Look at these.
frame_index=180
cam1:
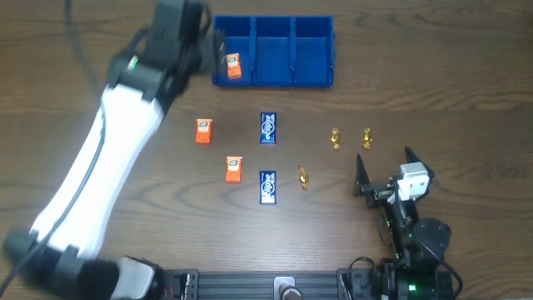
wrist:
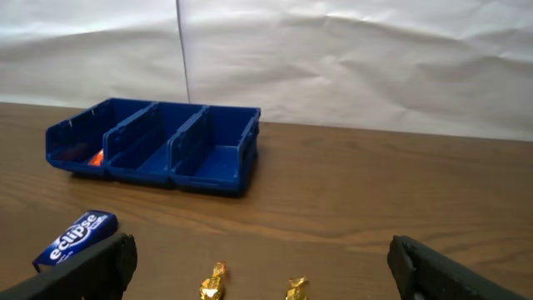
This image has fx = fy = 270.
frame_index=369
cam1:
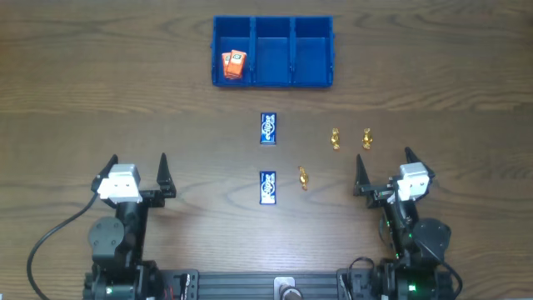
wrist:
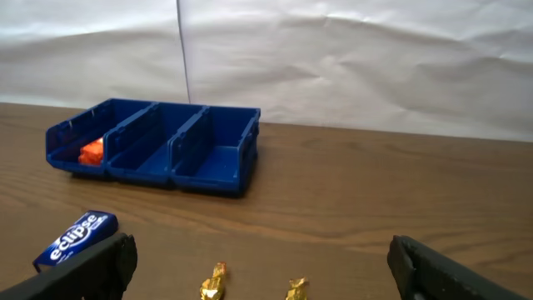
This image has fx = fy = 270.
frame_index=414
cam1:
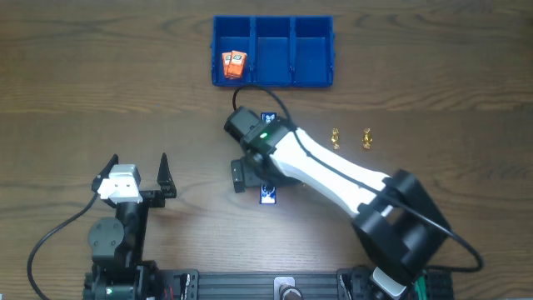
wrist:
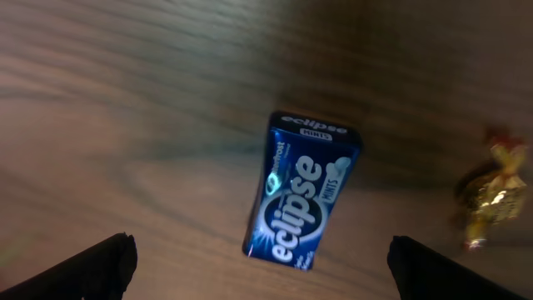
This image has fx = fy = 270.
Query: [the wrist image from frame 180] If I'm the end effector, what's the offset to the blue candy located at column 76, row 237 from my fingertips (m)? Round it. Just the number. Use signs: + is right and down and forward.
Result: [-0.20, 0.14, 0.13]
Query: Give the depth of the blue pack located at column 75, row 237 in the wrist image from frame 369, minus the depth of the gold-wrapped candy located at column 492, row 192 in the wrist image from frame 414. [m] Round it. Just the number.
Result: 0.16
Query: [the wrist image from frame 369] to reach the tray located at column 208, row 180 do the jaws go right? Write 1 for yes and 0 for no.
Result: 0
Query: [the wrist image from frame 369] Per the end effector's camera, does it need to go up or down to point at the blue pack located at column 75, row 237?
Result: down
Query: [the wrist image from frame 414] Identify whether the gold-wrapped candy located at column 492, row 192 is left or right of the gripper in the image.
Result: right
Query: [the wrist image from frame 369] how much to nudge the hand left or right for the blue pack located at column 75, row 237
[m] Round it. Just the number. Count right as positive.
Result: -0.20
